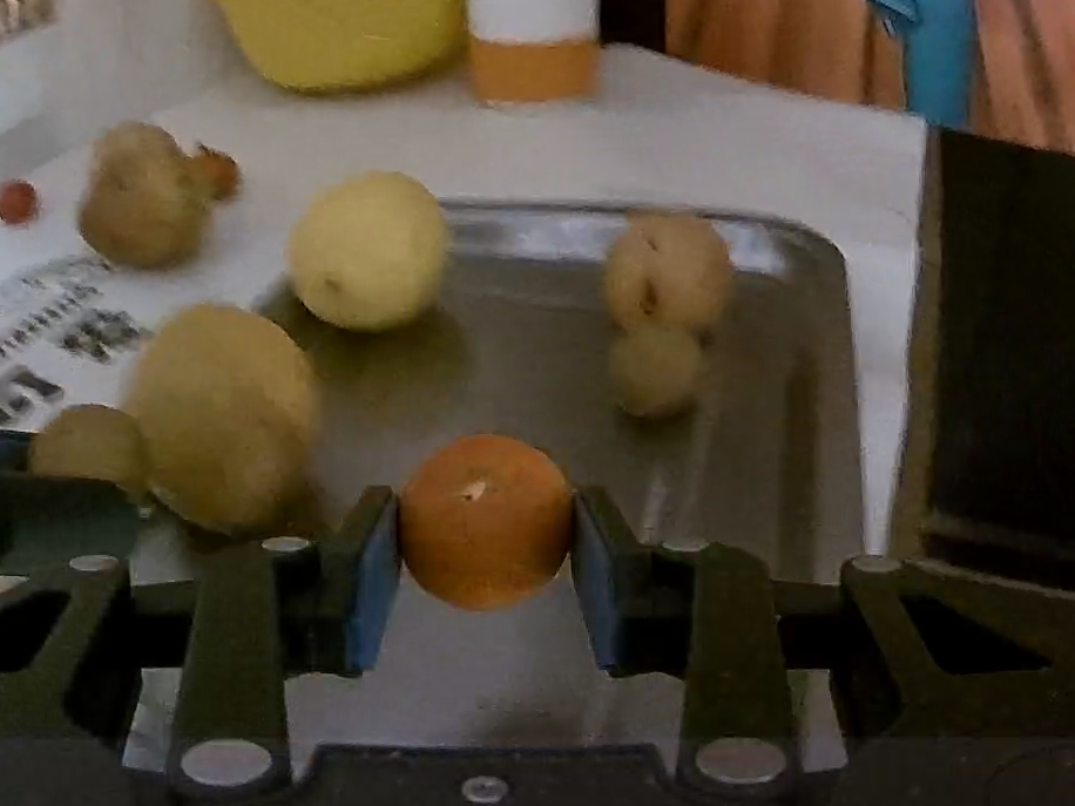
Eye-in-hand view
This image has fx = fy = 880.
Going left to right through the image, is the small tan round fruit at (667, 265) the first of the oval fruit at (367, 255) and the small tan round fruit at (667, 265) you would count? No
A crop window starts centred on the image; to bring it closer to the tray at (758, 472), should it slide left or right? Right
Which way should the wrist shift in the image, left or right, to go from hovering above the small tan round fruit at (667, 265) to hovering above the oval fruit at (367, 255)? Left
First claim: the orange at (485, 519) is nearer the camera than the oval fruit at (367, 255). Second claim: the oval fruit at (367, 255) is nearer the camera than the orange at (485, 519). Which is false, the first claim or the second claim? The second claim
